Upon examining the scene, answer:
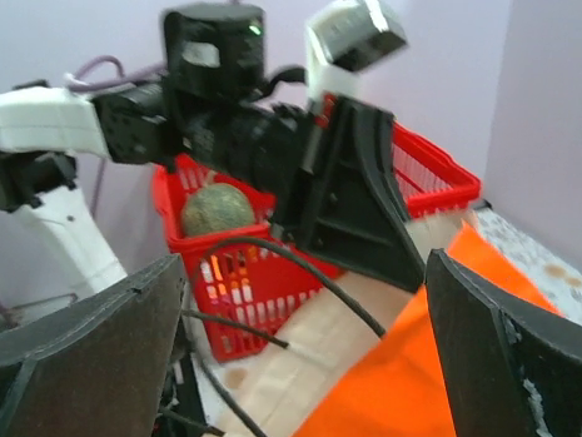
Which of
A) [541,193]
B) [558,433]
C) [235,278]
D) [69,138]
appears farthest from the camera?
[541,193]

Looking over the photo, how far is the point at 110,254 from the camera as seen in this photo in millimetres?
587

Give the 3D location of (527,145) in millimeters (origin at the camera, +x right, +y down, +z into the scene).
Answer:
(481, -148, 975)

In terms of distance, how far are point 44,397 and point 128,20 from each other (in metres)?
0.761

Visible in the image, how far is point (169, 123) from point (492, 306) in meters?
0.310

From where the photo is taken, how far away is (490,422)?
98mm

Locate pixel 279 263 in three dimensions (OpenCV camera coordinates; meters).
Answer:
(-0.015, 0.059, 0.656)

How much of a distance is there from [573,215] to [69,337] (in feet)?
3.270

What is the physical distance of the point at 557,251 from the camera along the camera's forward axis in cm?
94.7

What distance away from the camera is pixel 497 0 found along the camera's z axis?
2.989ft

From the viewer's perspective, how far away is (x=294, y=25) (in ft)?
2.696

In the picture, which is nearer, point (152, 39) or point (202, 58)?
point (202, 58)

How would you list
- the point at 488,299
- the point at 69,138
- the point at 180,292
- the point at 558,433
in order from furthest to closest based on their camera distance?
the point at 69,138
the point at 180,292
the point at 488,299
the point at 558,433

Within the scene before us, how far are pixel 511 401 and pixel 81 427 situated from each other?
0.248ft

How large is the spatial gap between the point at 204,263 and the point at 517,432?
0.558 meters

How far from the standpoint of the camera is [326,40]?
28.9 cm

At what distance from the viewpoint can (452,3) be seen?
2.901 feet

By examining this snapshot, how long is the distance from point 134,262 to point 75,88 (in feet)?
1.743

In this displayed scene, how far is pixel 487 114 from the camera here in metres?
1.037

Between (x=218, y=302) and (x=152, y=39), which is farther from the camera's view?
(x=152, y=39)

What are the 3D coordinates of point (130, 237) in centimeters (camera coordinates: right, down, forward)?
(-28.8, 3.3, 89.5)

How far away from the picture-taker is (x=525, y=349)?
82 millimetres

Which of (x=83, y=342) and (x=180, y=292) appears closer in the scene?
(x=83, y=342)
